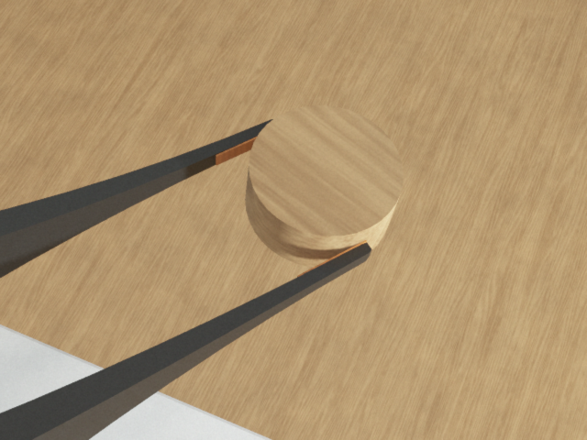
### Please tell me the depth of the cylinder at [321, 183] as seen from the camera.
I'd estimate 0.272m.

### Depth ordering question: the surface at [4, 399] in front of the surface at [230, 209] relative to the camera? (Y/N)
Y

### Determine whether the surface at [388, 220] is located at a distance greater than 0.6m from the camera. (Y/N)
N

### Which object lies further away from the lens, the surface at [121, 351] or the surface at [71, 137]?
It would be the surface at [71, 137].

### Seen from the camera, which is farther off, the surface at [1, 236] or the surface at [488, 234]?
The more distant is the surface at [488, 234].

